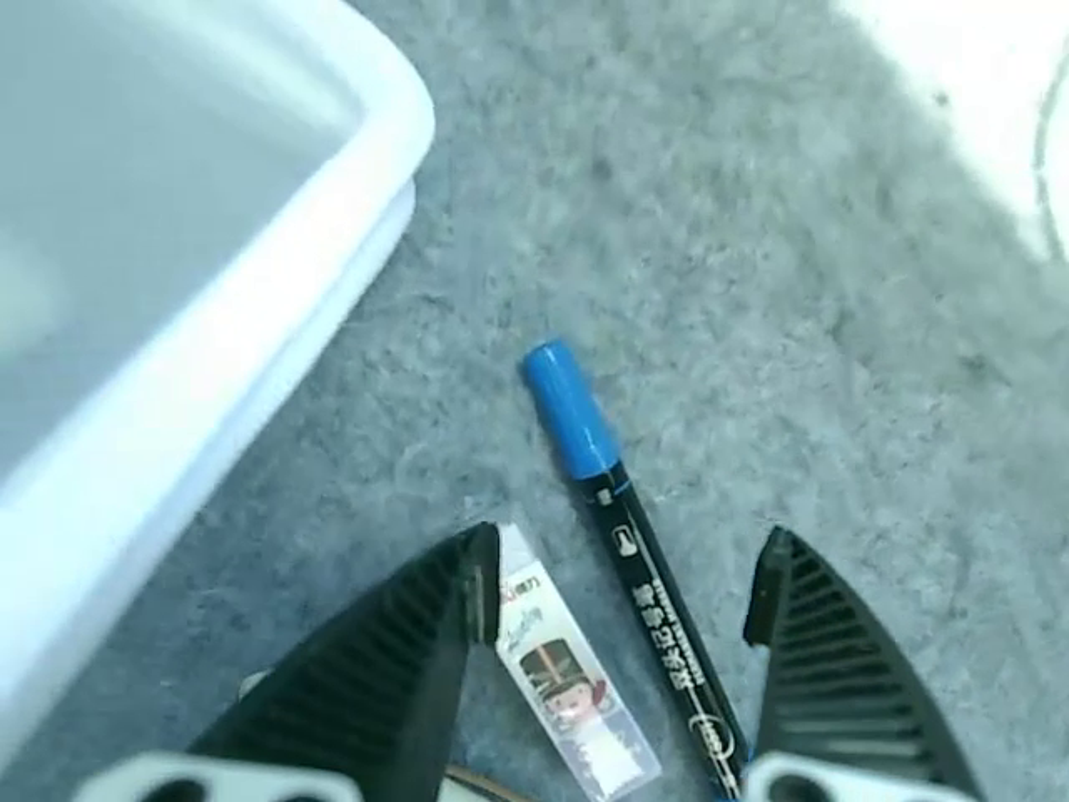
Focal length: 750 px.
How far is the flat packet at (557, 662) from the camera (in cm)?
14.6
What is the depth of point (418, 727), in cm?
8.8
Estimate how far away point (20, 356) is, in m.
0.142
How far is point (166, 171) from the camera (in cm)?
13.7
